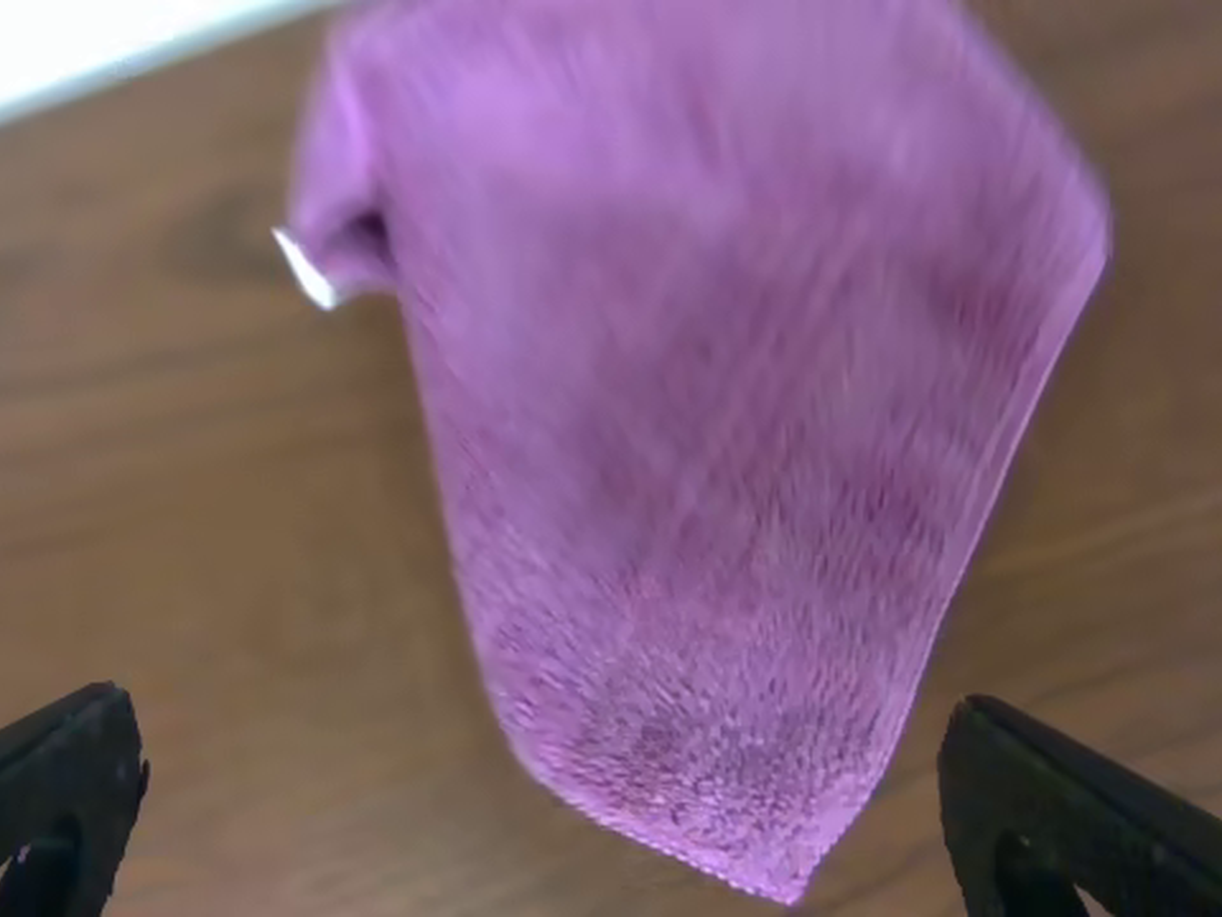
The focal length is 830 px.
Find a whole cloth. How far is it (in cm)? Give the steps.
Location: (724, 215)
Endpoints: (290, 203), (988, 507)
Size in the image = sqrt((988 - 290)**2 + (507 - 203)**2) = 761 px
True size ~ 18.5 cm
Distance = focal length * true size / size in the image = 830 * 18.5 / 761 = 20.2 cm
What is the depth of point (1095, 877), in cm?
7.1
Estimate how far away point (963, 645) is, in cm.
17.9
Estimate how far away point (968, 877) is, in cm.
9.0
